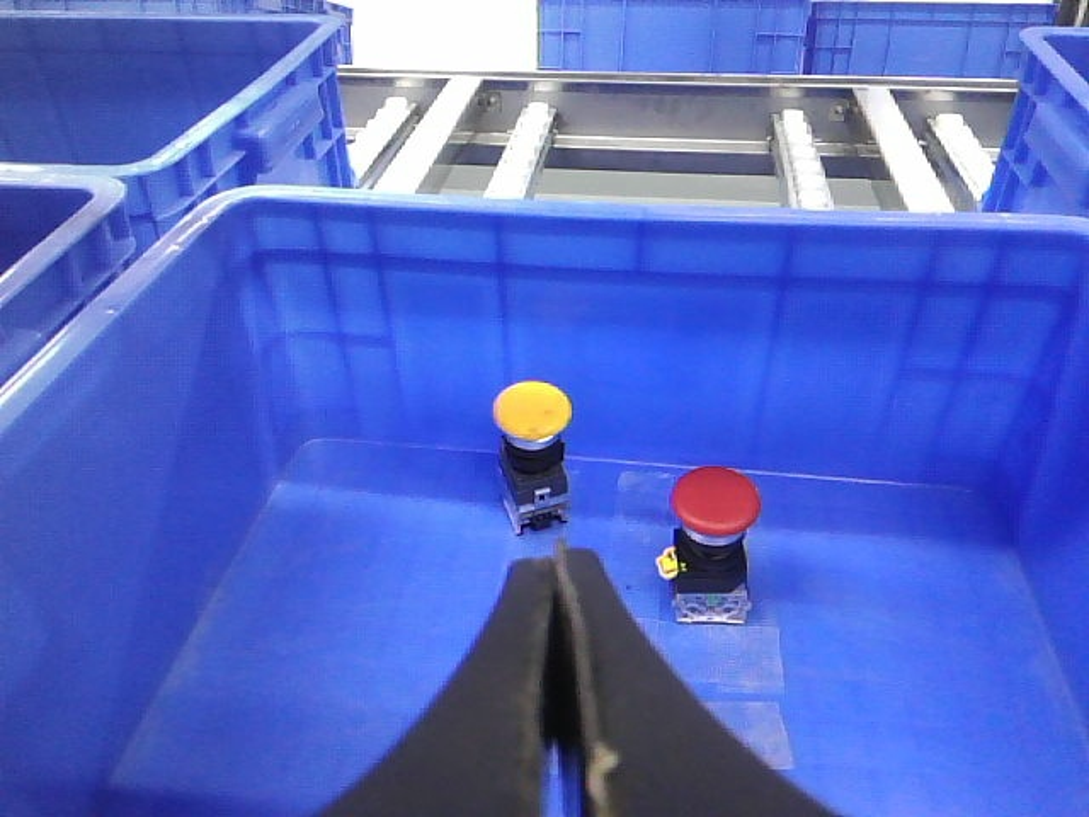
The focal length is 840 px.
To centre the red button near column 717, row 501 in view, should the wrist camera pan right or left? Answer: right
A hand reaching in from which edge of the photo is more likely to knock the red button near column 717, row 501, left or right? Answer: right
